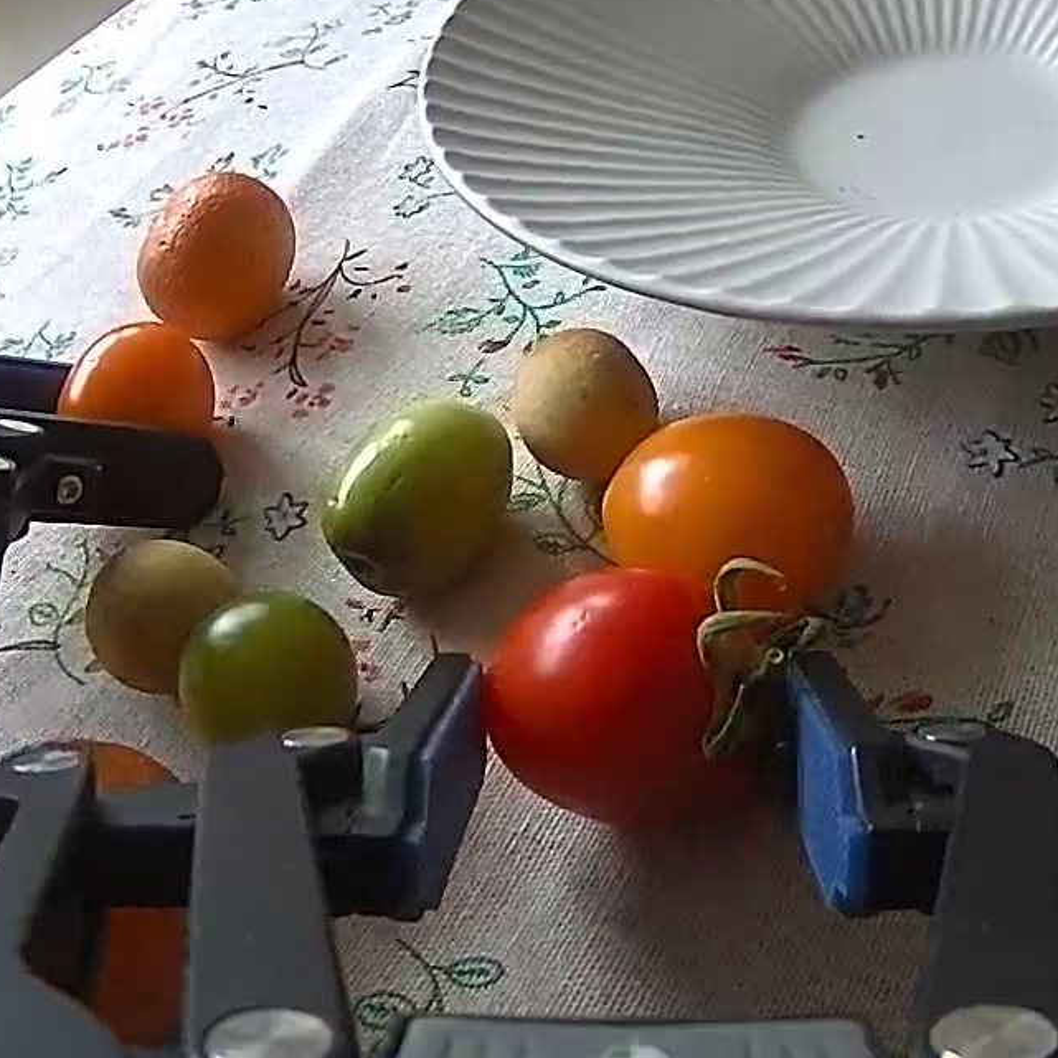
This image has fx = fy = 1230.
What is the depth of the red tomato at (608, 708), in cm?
15.6
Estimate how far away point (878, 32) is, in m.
0.282
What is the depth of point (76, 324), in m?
0.277
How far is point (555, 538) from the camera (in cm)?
20.3
